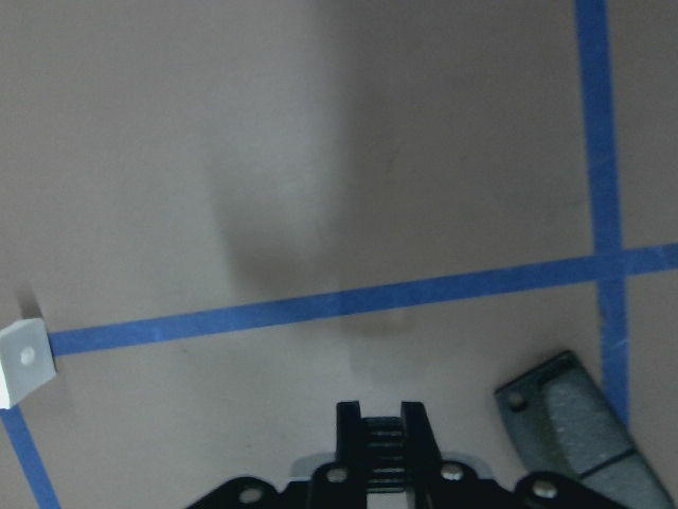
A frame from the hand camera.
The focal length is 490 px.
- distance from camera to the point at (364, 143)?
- ~169 millimeters
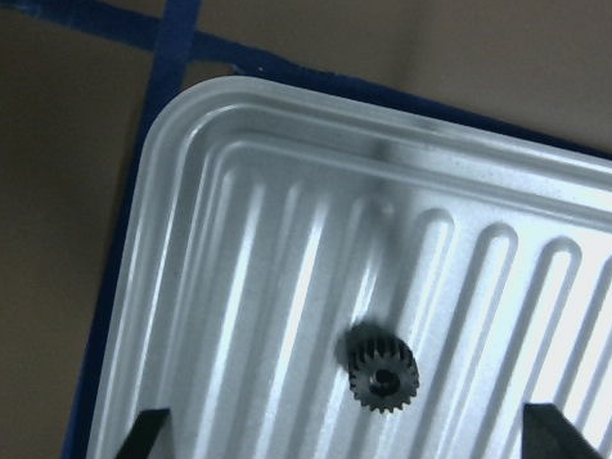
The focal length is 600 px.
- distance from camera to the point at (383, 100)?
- ~177 millimeters
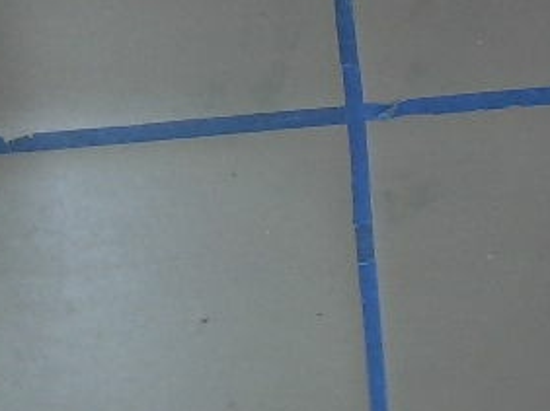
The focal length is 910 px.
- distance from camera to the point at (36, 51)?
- ~498 millimeters
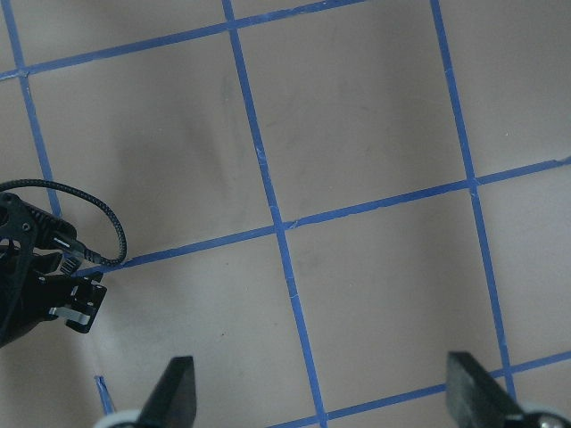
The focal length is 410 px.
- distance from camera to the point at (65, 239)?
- ~382 millimeters
